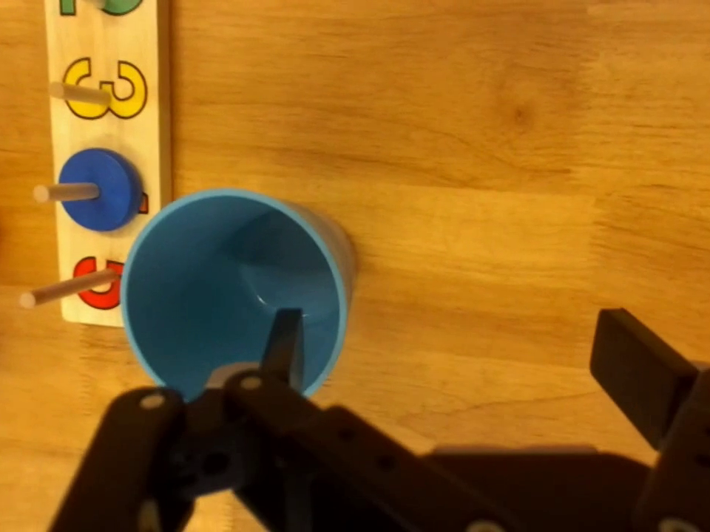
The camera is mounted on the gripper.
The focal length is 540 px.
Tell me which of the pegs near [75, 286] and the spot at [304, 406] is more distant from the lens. pegs near [75, 286]
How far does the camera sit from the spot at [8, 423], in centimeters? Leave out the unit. 30.4
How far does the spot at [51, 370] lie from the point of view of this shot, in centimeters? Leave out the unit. 29.3
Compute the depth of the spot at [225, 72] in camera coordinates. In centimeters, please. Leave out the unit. 24.8
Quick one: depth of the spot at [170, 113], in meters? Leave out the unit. 0.253
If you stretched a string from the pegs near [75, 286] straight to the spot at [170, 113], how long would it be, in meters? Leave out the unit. 0.089
